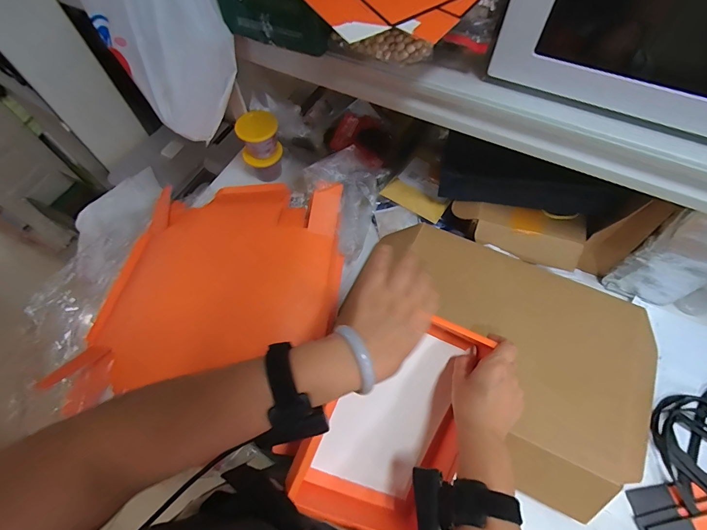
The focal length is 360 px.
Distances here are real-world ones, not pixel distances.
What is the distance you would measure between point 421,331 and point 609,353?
331 millimetres

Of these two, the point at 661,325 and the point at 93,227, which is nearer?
the point at 661,325

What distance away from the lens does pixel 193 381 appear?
11.71 inches

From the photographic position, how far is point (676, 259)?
54.1 cm

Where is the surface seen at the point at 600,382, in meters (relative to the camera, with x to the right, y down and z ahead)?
(0.331, 0.157, 0.477)

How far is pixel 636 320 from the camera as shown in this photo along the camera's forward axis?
1.727 feet

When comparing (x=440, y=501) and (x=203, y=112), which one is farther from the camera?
(x=203, y=112)

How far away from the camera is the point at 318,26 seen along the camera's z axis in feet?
1.549

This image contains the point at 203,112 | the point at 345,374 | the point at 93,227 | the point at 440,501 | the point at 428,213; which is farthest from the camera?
the point at 93,227

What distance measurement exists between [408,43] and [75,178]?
2091 mm

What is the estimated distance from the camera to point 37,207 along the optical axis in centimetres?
174.8

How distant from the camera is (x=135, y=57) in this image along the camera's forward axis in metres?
0.531

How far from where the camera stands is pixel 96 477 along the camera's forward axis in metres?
0.240

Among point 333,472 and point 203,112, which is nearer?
point 333,472

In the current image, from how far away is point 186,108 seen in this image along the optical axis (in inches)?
21.80

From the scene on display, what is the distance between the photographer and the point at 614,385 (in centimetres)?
47.4

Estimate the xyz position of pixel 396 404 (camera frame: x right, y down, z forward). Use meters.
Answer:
(0.055, 0.177, 0.454)

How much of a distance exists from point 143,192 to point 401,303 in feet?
4.443

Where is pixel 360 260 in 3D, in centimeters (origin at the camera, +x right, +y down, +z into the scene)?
(1.2, -0.8, 67.7)

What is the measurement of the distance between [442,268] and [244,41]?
46.3cm

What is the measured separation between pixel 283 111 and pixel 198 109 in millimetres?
202

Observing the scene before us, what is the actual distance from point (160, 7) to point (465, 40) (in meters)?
0.402

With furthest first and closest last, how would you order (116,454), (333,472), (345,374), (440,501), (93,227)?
(93,227), (333,472), (440,501), (345,374), (116,454)
